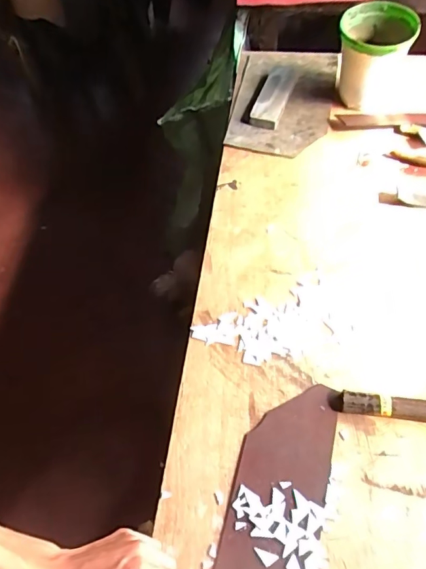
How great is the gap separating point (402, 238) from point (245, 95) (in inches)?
15.05

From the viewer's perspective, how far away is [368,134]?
30.24 inches

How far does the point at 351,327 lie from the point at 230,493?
256 mm

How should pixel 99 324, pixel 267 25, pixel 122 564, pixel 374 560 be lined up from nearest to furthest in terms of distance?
pixel 122 564, pixel 374 560, pixel 267 25, pixel 99 324

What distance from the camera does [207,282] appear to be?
655 mm

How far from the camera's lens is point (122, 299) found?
1.506 meters

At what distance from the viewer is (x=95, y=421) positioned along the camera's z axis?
1.407 metres

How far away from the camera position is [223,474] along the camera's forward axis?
0.519 m

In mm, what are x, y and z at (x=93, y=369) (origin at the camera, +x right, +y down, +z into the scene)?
(-372, 263, 1434)

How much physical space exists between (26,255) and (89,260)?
0.245 metres

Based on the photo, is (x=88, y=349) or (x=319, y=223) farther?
(x=88, y=349)

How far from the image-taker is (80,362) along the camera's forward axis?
1.442m

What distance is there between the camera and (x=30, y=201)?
6.173 ft

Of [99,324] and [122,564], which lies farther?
[99,324]

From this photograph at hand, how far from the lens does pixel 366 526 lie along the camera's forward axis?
48.0cm

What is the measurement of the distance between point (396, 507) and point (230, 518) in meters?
0.178

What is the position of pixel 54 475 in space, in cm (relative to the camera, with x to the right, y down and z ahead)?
(-46.3, 55.8, 134.1)

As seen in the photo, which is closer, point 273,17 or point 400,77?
point 400,77

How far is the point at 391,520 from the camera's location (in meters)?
0.481

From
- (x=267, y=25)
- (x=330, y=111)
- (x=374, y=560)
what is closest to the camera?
(x=374, y=560)

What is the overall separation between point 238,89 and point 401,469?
68.0 cm

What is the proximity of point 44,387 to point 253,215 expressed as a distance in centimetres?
101.0

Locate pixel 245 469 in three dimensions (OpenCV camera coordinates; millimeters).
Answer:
(36, 208, 515)
